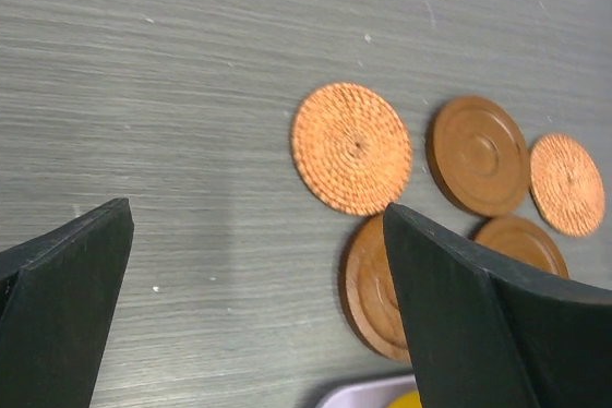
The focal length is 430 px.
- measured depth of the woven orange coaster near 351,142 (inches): 13.1
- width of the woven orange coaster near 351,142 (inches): 4.2
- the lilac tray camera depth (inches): 11.3
